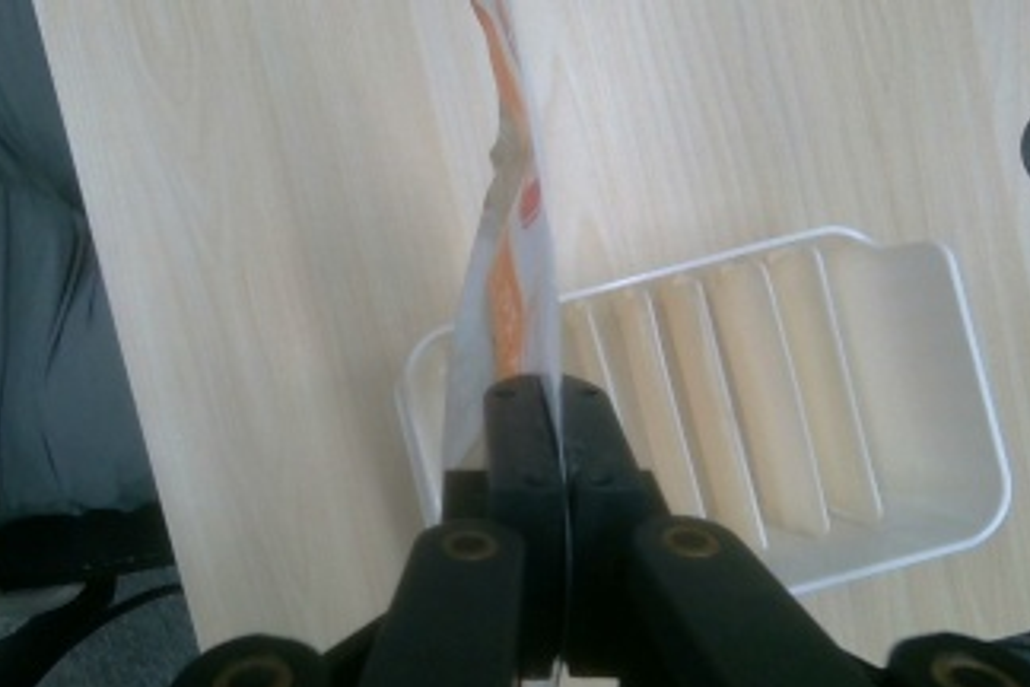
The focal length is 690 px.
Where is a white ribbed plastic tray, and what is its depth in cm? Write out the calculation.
Position in the image: (777, 354)
Edge pixels: (743, 250), (829, 583)
Apparent size = √((829 - 743)² + (583 - 250)²) = 344 px
True size ≈ 14.9 cm
Depth = focal length · true size / apparent size = 690 · 14.9 / 344 = 29.9 cm
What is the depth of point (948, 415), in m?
0.295
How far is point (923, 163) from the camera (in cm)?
36.9
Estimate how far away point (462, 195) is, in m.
0.366
